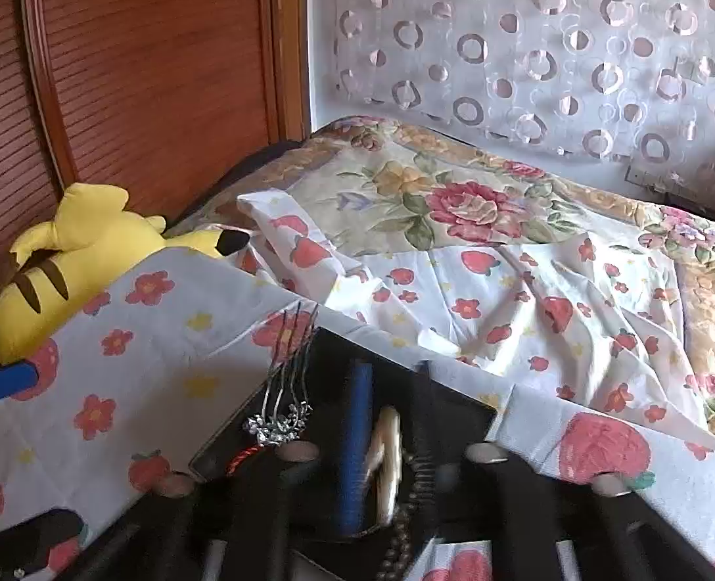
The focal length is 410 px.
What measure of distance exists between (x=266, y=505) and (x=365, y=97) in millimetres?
2221

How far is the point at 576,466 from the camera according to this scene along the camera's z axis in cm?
23.5

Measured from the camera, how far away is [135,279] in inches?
15.72

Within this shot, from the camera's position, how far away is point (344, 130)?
124.6 centimetres

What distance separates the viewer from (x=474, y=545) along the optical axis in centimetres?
20.5

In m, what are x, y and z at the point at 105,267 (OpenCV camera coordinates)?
(-0.432, -0.034, 0.594)

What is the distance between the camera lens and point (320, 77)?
6.718 ft

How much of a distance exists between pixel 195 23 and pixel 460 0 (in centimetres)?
127.1

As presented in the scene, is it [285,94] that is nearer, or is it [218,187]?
[218,187]

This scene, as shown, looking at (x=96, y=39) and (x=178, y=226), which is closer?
(x=96, y=39)

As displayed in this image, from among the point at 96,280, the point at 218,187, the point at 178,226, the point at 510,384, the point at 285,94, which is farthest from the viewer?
the point at 285,94

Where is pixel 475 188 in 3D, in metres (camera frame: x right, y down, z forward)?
(0.322, -0.278, 1.054)

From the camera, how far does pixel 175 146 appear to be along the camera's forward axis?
3.034 ft

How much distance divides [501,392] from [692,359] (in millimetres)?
613

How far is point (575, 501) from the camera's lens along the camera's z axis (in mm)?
63

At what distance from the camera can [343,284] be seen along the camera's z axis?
0.673 m

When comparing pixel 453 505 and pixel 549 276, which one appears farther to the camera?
pixel 549 276

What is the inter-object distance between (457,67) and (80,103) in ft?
5.372

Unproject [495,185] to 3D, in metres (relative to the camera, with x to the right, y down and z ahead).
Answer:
(0.389, -0.300, 1.077)

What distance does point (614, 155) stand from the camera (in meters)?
1.551

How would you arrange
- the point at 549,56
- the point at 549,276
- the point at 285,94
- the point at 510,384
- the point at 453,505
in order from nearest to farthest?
the point at 453,505
the point at 510,384
the point at 549,276
the point at 285,94
the point at 549,56

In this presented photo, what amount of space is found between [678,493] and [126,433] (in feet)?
1.384

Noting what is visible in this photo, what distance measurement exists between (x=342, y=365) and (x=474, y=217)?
0.786 meters
